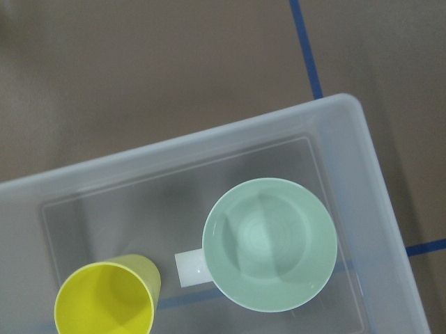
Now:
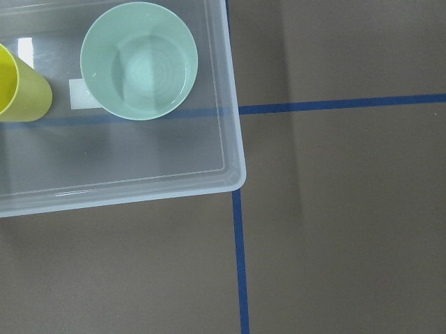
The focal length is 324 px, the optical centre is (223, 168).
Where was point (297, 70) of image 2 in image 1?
[426, 207]
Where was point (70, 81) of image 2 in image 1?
[176, 256]
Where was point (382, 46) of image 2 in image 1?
out of view
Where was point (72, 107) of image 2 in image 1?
[182, 285]
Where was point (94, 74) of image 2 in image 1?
[213, 257]
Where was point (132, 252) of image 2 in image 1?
out of view
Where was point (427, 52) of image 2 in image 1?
out of view
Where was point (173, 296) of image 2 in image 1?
out of view
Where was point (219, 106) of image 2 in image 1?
[347, 260]
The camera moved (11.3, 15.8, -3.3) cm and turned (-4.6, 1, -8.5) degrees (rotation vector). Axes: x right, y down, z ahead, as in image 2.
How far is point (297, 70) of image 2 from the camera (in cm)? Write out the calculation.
Same point in image 1: (426, 207)
Lens distortion: small
With the camera's turn undone = (426, 207) rotated by (4.6, -1, 8.5) degrees = (410, 209)
Parallax in y = 209 - 70 = 139 px
Pixels from centre = 209 - 168 = 41 px
Depth = (focal length * move down - pixels from centre * move ahead) / parallax = (324 * 15.8 - 41 * (-3.3)) / 139 = (5119.2 - (-135.3)) / 139 = 5254.5 / 139 = 37.8 cm
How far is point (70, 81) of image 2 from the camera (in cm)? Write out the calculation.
Same point in image 1: (176, 256)
Lens distortion: small
With the camera's turn undone = (176, 256) rotated by (4.6, -1, 8.5) degrees = (161, 221)
Parallax in y = 221 - 81 = 140 px
Pixels from centre = 221 - 168 = 53 px
Depth = (focal length * move down - pixels from centre * move ahead) / parallax = (324 * 15.8 - 53 * (-3.3)) / 140 = (5119.2 - (-174.9)) / 140 = 5294.1 / 140 = 37.8 cm
